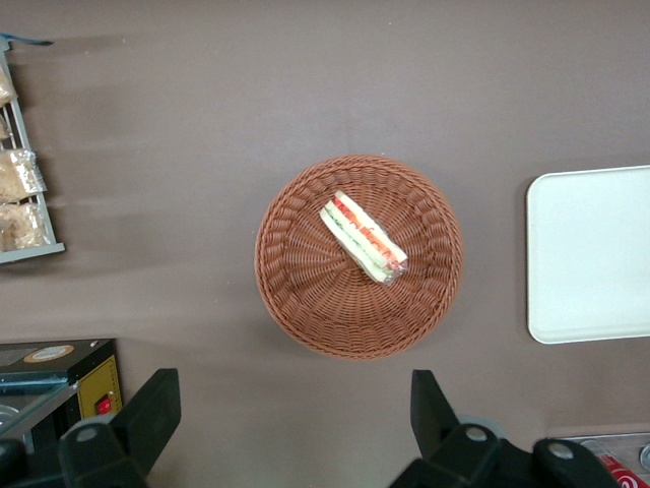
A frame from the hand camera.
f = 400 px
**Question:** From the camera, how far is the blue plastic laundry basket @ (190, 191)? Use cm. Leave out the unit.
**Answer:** Blue plastic laundry basket not visible.

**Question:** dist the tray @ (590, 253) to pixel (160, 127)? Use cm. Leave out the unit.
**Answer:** 68.2

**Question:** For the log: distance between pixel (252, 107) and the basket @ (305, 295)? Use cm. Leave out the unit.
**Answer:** 29.1

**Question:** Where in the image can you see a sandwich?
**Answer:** (364, 236)

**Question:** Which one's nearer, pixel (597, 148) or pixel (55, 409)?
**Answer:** pixel (55, 409)

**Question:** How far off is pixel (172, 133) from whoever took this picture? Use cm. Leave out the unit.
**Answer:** 58.6

